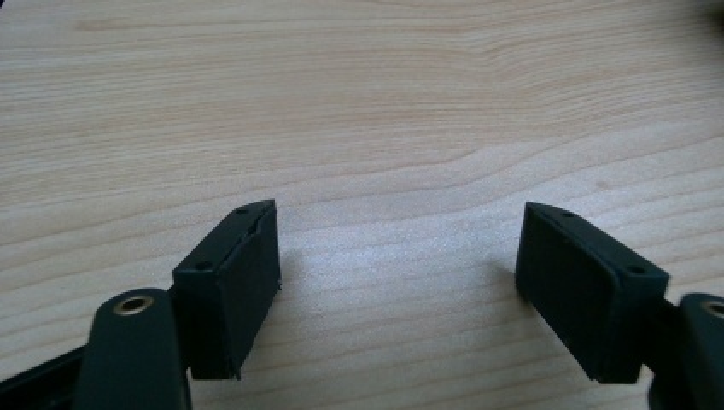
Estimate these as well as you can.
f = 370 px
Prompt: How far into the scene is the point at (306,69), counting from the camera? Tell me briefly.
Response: Looks like 0.15 m.

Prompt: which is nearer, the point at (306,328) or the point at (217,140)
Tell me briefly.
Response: The point at (306,328) is the nearer one.

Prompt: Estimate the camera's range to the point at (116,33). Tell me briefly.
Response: About 0.16 m from the camera.

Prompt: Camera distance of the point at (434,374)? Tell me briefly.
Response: That's 0.09 m.

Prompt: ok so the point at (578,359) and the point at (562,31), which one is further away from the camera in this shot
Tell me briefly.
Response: My answer is the point at (562,31).

